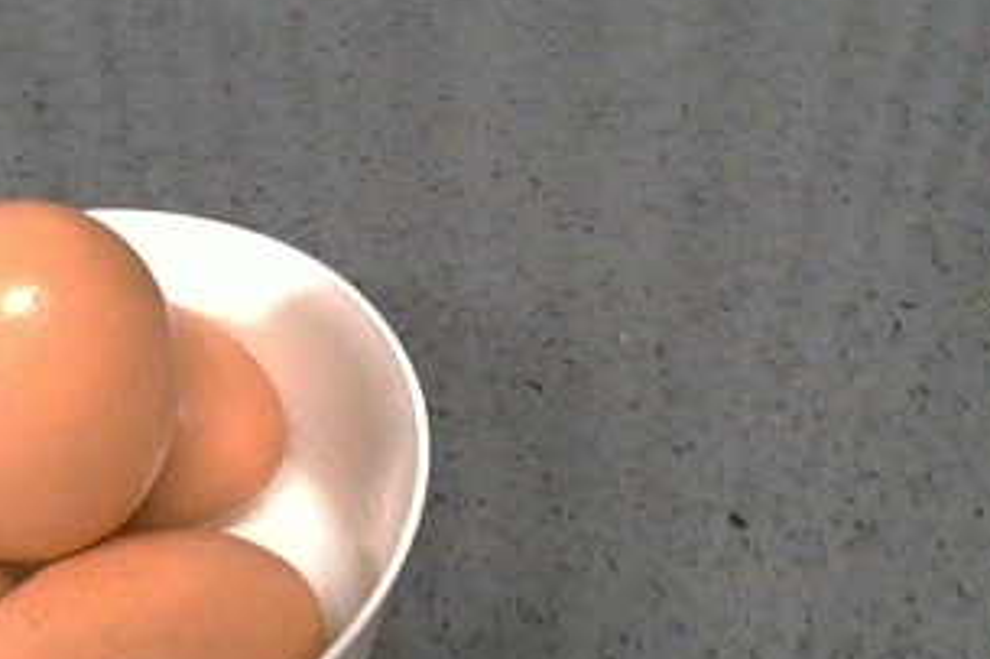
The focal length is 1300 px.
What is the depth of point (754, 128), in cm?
31.9
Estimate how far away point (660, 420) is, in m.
0.251
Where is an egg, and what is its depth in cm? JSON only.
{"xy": [24, 365], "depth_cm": 16.1}
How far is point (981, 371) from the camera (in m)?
0.257
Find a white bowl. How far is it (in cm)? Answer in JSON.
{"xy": [342, 504], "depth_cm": 21.9}
